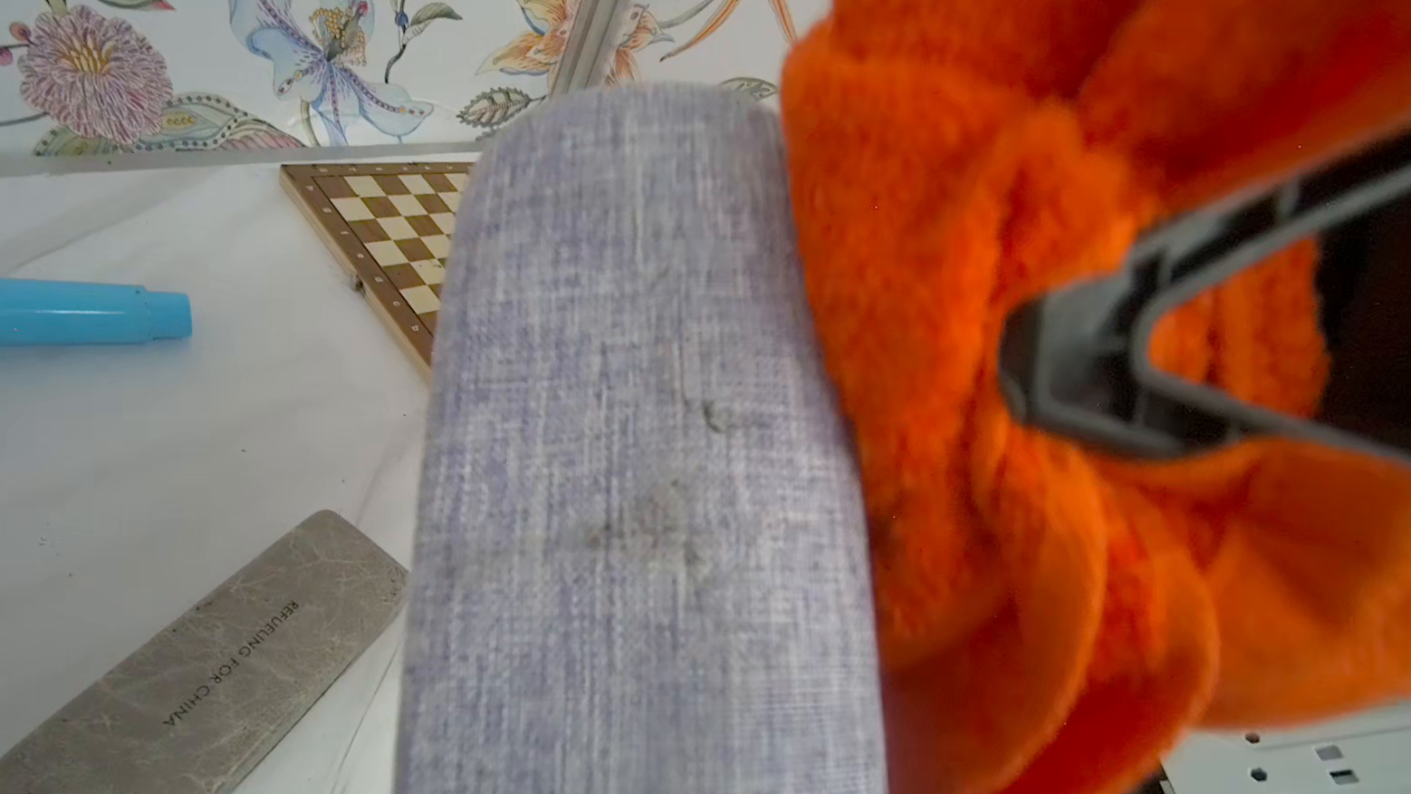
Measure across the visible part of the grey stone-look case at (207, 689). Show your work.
True size ≈ 6.9 cm
Edges: (153, 637), (271, 751)
Apparent size = √((271 − 153)² + (751 − 637)²) = 164 px
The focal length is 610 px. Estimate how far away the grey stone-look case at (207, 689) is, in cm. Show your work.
Distance from the camera = focal length × true size / apparent size = 610 × 6.9 / 164 = 25.7 cm
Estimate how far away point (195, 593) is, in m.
0.310
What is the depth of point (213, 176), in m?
0.468
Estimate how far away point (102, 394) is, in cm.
34.3
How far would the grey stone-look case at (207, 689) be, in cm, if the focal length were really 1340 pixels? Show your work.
Distance from the camera = focal length × true size / apparent size = 1340 × 6.9 / 164 = 56.4 cm
